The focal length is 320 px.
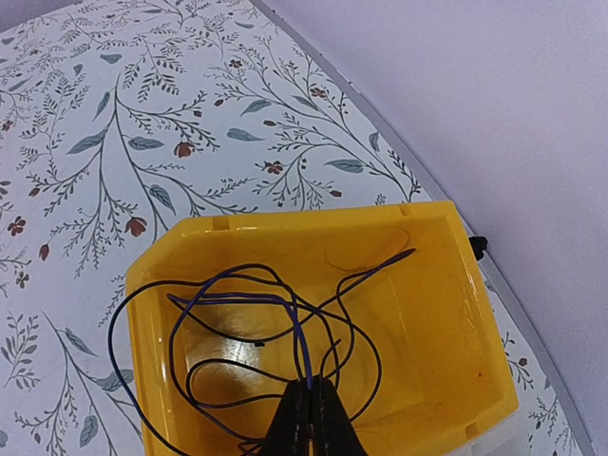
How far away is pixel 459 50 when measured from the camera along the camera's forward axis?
0.23m

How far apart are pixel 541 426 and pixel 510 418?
15.1cm

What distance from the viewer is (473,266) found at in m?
0.15

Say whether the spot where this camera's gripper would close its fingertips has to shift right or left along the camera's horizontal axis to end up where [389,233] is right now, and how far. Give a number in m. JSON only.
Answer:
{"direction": "right", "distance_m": 0.041}

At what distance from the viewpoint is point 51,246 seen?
0.18 metres

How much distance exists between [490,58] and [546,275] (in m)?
0.19

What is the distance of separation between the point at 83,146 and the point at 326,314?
235 mm

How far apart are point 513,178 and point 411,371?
0.18m

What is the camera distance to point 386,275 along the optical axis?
219 millimetres

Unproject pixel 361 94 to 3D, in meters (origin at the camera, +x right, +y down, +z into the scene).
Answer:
(0.065, -0.152, 0.350)

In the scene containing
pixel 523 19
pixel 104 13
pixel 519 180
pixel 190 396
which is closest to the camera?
pixel 190 396

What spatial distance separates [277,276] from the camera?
6.79 inches

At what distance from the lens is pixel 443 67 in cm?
24.7

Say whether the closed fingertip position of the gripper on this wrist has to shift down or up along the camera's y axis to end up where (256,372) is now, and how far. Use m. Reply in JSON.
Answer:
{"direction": "down", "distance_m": 0.033}

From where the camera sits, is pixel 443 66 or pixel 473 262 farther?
pixel 443 66

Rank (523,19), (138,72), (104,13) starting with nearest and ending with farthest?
(523,19) < (138,72) < (104,13)

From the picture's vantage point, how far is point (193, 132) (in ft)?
0.82

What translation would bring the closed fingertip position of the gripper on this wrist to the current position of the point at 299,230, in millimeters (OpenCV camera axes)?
(-4, -50, 46)

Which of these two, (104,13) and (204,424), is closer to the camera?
(204,424)

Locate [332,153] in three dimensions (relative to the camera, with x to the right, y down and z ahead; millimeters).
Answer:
(23, -62, 270)

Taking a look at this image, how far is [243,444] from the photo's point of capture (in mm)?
150

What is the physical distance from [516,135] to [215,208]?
241mm

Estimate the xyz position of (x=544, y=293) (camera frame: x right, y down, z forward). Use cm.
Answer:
(21.9, 6.1, 23.7)

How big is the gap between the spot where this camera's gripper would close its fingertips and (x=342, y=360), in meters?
0.10

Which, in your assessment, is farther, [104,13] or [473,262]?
[104,13]

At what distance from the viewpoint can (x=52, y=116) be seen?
0.753 ft

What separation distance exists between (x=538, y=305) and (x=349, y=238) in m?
0.23
